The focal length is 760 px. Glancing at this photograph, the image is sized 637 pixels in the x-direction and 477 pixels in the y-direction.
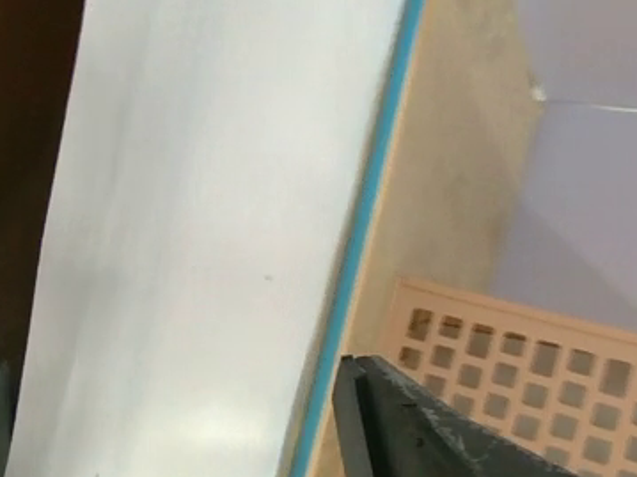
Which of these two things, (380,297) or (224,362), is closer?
(224,362)

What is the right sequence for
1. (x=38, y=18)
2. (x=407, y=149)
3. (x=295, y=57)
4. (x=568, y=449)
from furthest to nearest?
(x=407, y=149) → (x=568, y=449) → (x=295, y=57) → (x=38, y=18)

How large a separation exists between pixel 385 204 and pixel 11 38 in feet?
1.098

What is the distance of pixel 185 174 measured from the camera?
0.291 metres

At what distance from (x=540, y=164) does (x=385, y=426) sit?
82.2cm

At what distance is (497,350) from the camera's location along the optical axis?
51.6cm

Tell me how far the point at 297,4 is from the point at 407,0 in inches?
4.74

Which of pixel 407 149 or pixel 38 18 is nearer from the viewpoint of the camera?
pixel 38 18

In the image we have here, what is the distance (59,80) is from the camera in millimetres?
225

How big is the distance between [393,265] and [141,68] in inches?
12.75

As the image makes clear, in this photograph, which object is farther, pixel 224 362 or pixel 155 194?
pixel 224 362

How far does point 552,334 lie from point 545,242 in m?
0.383

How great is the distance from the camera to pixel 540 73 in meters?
0.860

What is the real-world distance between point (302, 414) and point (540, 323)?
0.175 metres

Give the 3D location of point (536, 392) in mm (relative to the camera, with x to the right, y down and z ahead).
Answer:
(135, 97, 501)

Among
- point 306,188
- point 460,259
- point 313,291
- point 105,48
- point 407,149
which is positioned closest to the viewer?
point 105,48

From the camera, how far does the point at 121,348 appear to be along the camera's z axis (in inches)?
10.97

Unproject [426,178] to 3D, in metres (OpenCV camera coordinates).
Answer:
(0.077, -0.044, 0.577)

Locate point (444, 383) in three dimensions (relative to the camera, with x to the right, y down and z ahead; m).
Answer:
(0.082, 0.097, 0.522)

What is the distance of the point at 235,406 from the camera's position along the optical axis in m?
0.369

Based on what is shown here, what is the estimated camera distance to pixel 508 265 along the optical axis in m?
0.878

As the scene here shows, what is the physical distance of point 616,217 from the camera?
858 millimetres

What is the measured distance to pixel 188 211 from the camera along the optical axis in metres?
0.298
